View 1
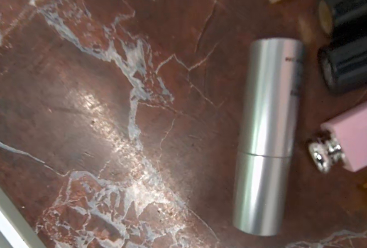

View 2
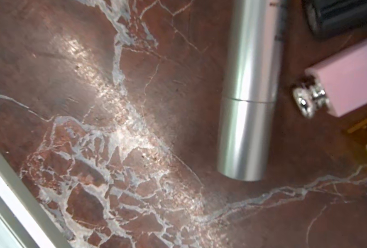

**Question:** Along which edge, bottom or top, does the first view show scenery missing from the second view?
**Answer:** top

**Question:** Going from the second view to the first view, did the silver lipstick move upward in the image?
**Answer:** no

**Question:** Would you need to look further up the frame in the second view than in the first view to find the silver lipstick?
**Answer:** yes

